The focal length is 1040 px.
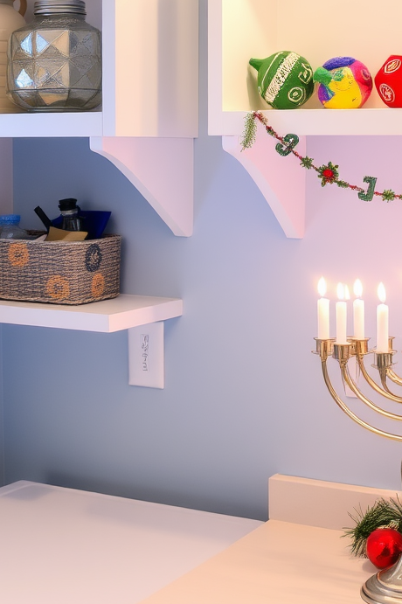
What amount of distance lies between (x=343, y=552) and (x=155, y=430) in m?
0.48

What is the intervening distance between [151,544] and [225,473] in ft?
0.70

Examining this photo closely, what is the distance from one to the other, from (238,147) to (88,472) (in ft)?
2.71

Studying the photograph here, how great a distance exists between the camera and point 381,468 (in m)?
1.75

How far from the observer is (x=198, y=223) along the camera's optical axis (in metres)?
1.89

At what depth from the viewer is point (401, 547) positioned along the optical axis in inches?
60.3

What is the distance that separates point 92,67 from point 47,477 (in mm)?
874

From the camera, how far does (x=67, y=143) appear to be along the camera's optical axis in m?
2.04

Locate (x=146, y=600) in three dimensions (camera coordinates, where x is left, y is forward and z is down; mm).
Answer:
(74, 1491, 411)

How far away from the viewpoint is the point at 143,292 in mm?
1980

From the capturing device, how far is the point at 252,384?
187 cm

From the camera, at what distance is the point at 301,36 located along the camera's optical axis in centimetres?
170

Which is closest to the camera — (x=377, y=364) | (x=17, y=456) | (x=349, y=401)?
(x=377, y=364)

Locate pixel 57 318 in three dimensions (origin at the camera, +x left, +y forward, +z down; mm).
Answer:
(242, 1785, 26)

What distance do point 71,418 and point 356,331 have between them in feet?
2.65

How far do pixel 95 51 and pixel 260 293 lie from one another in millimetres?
509

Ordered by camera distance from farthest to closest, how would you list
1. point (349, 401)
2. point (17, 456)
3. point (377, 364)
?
point (17, 456) > point (349, 401) > point (377, 364)

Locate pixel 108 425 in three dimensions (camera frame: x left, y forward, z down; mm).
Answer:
(177, 2064, 237)

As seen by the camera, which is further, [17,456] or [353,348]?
[17,456]

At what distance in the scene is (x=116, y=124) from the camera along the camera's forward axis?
161cm

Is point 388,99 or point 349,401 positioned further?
point 349,401

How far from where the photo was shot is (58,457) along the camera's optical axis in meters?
2.15

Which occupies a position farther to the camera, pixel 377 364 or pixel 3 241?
pixel 3 241
